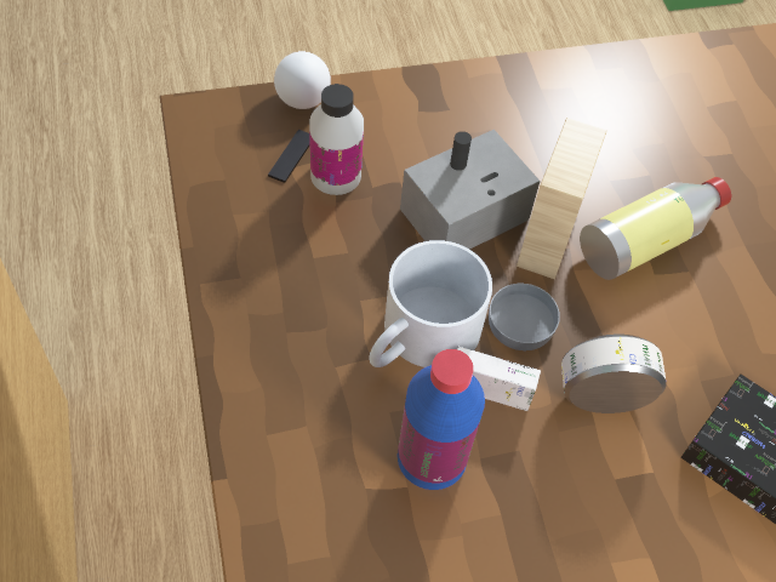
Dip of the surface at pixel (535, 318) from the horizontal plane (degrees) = 0
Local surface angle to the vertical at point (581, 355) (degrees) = 38
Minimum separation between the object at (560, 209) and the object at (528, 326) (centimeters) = 2.6
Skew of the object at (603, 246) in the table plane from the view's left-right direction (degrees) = 31
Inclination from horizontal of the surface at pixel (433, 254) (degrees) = 90
